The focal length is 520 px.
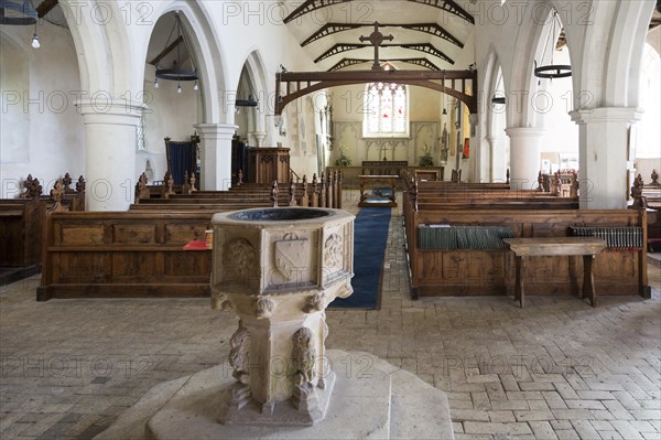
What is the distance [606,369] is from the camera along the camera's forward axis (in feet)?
11.3

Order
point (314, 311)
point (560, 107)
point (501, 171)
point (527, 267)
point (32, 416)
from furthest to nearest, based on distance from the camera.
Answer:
1. point (560, 107)
2. point (501, 171)
3. point (527, 267)
4. point (32, 416)
5. point (314, 311)

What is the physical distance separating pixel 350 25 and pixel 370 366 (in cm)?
1667

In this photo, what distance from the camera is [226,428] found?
235 centimetres

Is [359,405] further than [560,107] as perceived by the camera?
No

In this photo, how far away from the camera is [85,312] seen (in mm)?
4883

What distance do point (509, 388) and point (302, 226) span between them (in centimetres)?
181

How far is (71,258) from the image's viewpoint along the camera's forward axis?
17.8 ft

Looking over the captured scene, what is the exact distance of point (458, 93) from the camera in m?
13.9

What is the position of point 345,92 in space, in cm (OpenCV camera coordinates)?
(78, -671, 2720)

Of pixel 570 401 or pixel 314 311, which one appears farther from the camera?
pixel 570 401

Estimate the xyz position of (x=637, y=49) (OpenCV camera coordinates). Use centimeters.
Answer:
(353, -197, 596)

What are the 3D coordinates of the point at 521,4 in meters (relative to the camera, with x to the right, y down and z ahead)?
(3.37, -3.79, 9.12)

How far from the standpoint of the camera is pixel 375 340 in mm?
4086

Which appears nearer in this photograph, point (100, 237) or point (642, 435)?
point (642, 435)

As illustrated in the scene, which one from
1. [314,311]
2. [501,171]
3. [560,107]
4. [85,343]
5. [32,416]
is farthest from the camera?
[560,107]

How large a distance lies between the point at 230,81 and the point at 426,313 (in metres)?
7.63

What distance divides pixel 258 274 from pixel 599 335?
3.17m

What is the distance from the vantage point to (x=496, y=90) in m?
13.0

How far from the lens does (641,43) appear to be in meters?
5.91

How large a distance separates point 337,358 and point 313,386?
0.74 meters

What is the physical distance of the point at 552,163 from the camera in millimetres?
16172

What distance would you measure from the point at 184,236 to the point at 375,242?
424 centimetres
